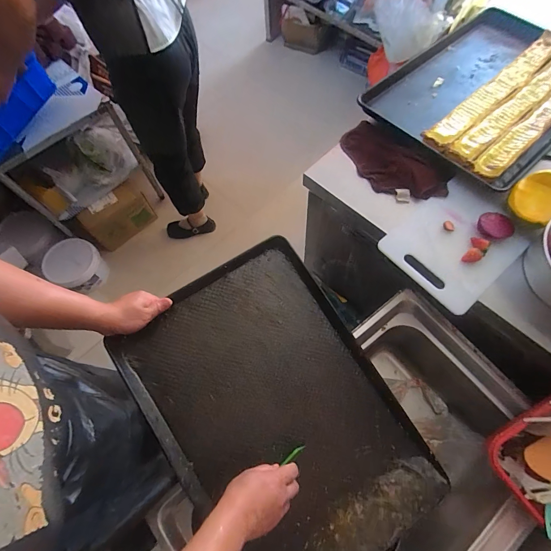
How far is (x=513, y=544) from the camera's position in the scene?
48.7 centimetres

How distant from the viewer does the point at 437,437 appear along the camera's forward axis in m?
0.706

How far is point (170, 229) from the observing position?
5.477ft

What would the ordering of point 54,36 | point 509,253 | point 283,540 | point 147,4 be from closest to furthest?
1. point 283,540
2. point 509,253
3. point 147,4
4. point 54,36

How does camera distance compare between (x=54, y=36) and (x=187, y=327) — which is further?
(x=54, y=36)

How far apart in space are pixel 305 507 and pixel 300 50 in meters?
2.646

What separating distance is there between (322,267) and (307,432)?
527mm

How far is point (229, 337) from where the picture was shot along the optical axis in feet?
2.054

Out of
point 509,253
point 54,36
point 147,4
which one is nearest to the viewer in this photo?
point 509,253

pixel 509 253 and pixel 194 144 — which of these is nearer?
pixel 509 253

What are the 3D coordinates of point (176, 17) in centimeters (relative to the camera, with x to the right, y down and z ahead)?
(-27.4, -71.2, 93.2)

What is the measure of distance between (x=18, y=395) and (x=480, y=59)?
1.193 m

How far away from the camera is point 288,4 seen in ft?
6.500

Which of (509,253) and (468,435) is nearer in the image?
(509,253)

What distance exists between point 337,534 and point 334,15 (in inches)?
96.63

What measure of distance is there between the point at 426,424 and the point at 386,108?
803 millimetres

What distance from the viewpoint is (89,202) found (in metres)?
1.430

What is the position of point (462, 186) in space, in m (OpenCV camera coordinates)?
(0.400, -0.186, 0.668)

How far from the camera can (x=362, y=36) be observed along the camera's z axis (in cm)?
185.8

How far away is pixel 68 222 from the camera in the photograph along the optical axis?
4.714ft

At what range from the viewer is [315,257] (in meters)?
0.982

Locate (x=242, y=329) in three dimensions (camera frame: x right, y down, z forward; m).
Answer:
(-0.067, 0.113, 0.631)

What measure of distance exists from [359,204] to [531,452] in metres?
0.565
